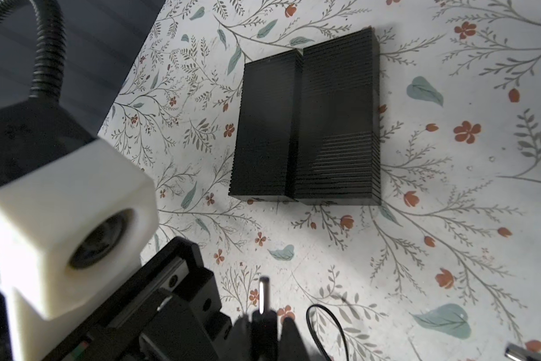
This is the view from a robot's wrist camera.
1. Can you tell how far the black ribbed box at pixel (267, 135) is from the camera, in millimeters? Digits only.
289
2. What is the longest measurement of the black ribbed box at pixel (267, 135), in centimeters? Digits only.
14.1
